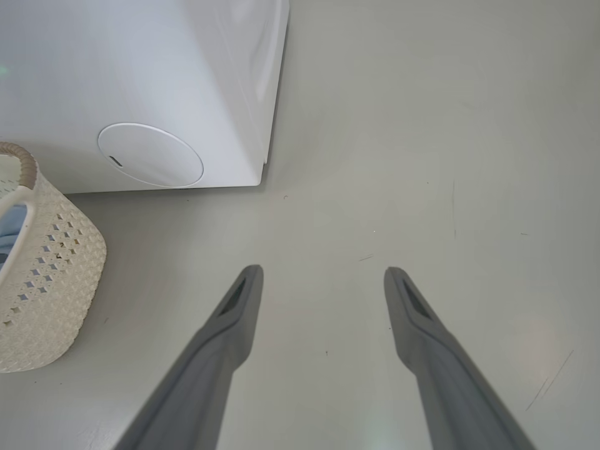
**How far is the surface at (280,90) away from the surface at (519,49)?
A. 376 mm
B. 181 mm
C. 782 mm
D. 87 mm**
A

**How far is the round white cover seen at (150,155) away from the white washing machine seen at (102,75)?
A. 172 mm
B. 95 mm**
B

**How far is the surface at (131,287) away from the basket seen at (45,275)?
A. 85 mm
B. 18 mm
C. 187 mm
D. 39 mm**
A

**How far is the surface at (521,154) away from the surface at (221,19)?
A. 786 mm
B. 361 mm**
B

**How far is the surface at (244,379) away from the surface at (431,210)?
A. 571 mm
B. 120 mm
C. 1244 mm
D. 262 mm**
D

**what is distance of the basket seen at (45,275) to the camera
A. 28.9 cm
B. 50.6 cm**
A

